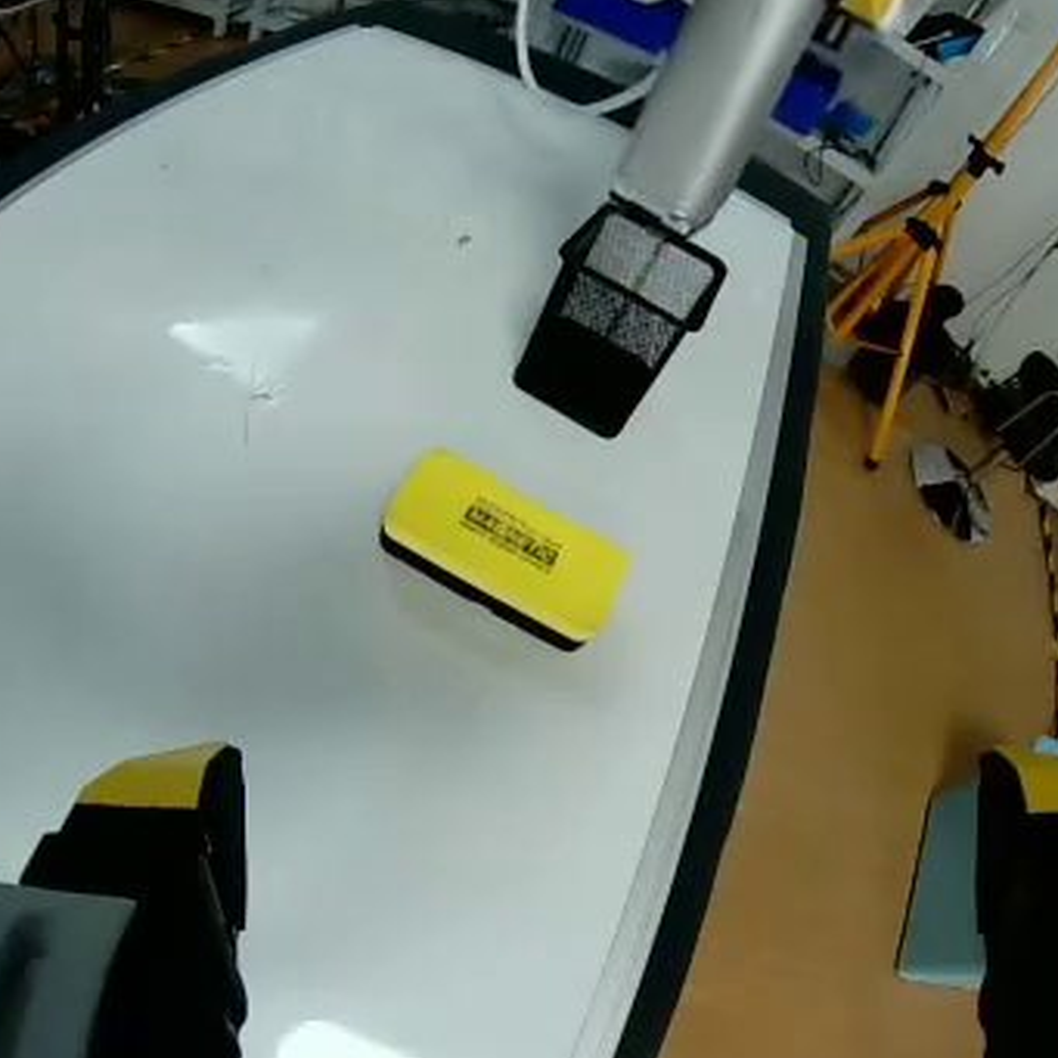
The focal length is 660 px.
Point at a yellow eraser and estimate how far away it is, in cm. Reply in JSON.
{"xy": [460, 525], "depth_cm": 28.3}
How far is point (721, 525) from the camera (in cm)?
37.9
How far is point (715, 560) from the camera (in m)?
0.362
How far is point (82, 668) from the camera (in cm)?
19.8
